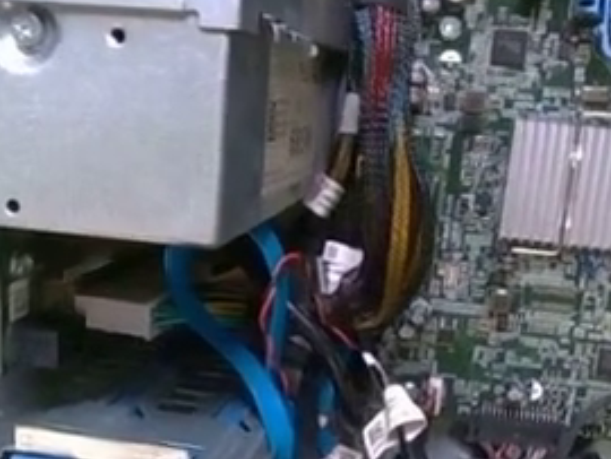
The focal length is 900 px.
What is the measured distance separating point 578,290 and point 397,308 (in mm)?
84

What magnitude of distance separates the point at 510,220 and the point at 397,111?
0.279 feet

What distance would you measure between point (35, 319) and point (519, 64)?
17.9cm

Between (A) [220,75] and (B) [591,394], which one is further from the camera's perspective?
(B) [591,394]

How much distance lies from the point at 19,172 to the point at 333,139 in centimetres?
14.8

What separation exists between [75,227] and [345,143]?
146mm

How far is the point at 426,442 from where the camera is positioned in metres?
0.339

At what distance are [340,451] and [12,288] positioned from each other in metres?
0.114

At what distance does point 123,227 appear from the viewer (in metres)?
0.189

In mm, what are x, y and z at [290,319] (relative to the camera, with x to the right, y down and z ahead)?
(-4, 26, 255)

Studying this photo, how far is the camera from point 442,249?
322 mm

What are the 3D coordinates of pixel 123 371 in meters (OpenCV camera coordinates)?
(-0.054, 0.042, 0.261)

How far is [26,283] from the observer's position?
0.229 m

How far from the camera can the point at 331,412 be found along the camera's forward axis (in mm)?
273

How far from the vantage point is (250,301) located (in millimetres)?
267

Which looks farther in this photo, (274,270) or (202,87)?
(274,270)

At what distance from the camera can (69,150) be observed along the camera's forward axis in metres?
0.189

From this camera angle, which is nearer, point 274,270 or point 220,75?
point 220,75

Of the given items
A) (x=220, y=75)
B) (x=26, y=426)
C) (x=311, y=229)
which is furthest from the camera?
(x=311, y=229)

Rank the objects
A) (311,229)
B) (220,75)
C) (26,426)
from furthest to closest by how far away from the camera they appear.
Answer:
1. (311,229)
2. (26,426)
3. (220,75)

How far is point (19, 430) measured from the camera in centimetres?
21.1

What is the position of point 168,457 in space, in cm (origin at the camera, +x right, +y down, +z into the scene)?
(-3.2, 5.4, 20.6)

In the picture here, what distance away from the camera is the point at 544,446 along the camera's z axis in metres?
0.322
